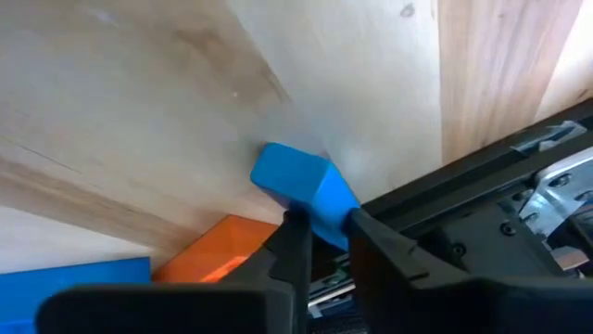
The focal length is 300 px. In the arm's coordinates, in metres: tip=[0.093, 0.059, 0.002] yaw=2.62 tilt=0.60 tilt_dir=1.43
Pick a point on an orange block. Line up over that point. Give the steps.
Orange block: at (233, 239)
Where the gripper would land: (318, 184)
Offset right in the image ≈ -0.037 m
Offset up in the image ≈ -0.011 m
Image right, in the arm's axes = (cos(yaw), sin(yaw)) = (cos(2.62), sin(2.62)) = (-0.867, 0.498)
Image up, in the arm's axes = (-sin(yaw), cos(yaw)) = (-0.498, -0.867)
Move = offset right × image right + offset up × image up = -0.037 × (-0.867, 0.498) + (-0.011) × (-0.498, -0.867) = (0.038, -0.009) m
New position = tip + move = (0.093, 0.059) + (0.038, -0.009) = (0.131, 0.050) m
Distance to move = √(0.038² + (-0.009)²) = 0.039 m
Already lined up (within 0.02 m)? 0.039 ≥ 0.02, so no
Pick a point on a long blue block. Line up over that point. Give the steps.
Long blue block: at (299, 177)
Where the gripper would land: (318, 184)
Offset right in the image ≈ -0.011 m
Offset up in the image ≈ 0.027 m
Image right, in the arm's axes = (cos(yaw), sin(yaw)) = (cos(2.62), sin(2.62)) = (-0.867, 0.498)
Image up, in the arm's axes = (-sin(yaw), cos(yaw)) = (-0.498, -0.867)
Move = offset right × image right + offset up × image up = -0.011 × (-0.867, 0.498) + 0.027 × (-0.498, -0.867) = (-0.004, -0.029) m
New position = tip + move = (0.093, 0.059) + (-0.004, -0.029) = (0.089, 0.030) m
Distance to move = √((-0.004)² + (-0.029)²) = 0.029 m
Already lined up (within 0.02 m)? 0.029 ≥ 0.02, so no
